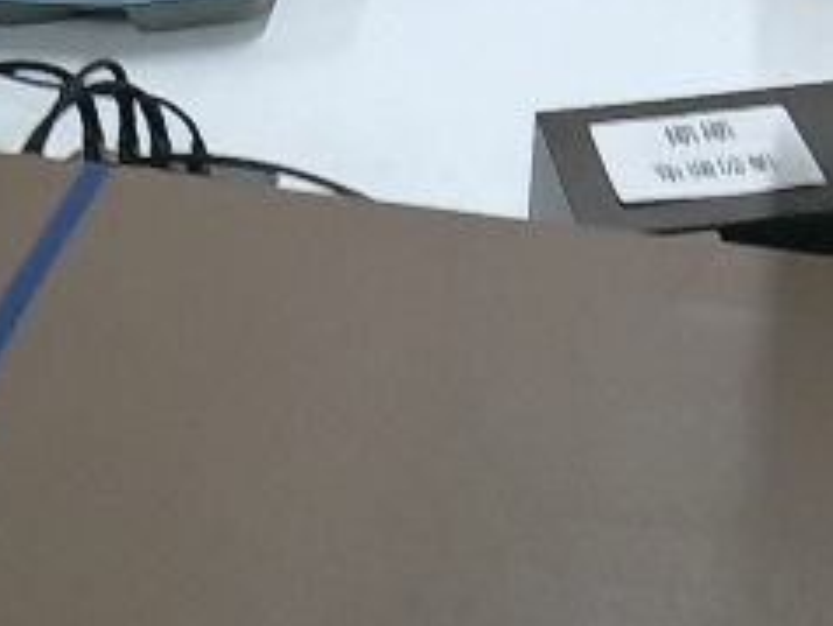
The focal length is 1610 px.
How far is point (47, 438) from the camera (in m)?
0.475
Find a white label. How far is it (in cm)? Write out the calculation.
Position in the image: (705, 152)
Opposite edges: (603, 166), (805, 146)
Size in the image = √((805 − 603)² + (166 − 146)²) = 203 px
True size ≈ 7.8 cm
Distance = focal length × true size ÷ size in the image = 1610 × 7.8 ÷ 203 = 61.9 cm
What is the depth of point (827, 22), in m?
0.788
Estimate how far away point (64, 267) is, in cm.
52.9
